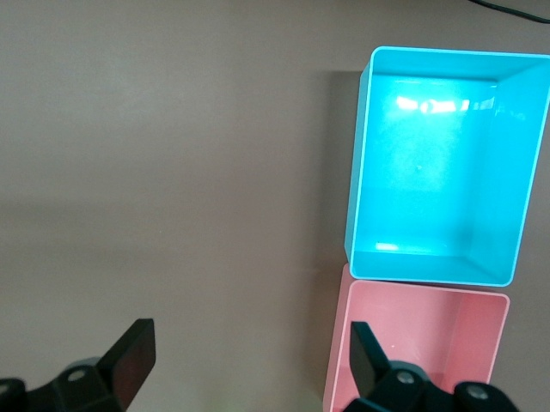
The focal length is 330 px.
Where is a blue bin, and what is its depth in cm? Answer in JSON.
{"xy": [449, 129], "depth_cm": 54.2}
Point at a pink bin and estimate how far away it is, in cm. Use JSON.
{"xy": [445, 330], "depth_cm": 60.7}
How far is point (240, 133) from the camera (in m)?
0.547
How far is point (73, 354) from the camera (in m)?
0.632
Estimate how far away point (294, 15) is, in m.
0.511
